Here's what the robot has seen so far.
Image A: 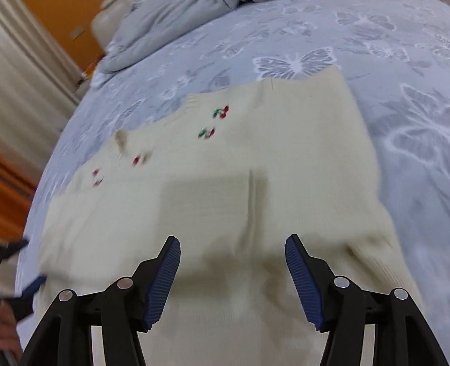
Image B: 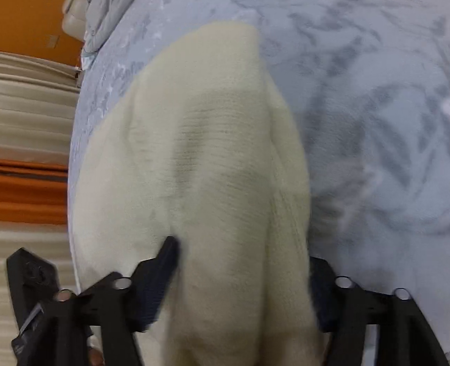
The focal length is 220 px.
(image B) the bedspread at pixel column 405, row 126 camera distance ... 0.08 meters
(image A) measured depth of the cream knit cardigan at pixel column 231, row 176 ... 0.19 meters
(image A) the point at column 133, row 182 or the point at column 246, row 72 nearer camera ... The point at column 133, row 182
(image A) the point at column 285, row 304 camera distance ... 0.12 meters
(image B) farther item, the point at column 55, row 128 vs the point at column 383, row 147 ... The point at column 55, row 128
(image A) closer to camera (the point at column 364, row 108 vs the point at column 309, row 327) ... The point at column 309, row 327
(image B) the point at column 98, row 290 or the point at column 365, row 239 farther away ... The point at column 365, row 239
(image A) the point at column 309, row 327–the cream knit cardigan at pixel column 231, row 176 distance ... 0.14 meters
